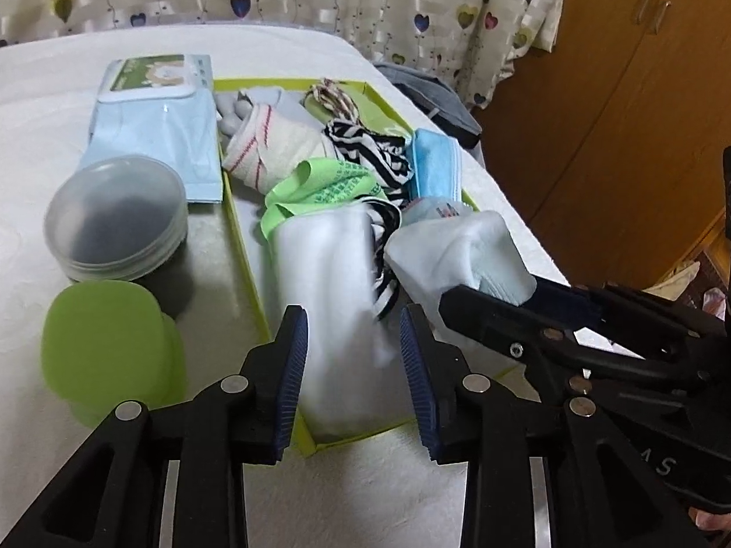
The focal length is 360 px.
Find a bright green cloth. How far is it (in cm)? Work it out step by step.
Location: (321, 182)
Edges: (266, 206), (370, 171)
Span in the image = √((370 − 266)² + (206 − 171)²) = 110 px
Physical span ≈ 5.8 cm
Distance from the camera = focal length × physical span / span in the image = 360 × 5.8 / 110 = 19.0 cm
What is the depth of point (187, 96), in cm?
18.7
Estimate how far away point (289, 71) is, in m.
0.392
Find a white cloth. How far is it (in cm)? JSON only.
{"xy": [350, 495], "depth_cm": 12.5}
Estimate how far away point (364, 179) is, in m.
0.195
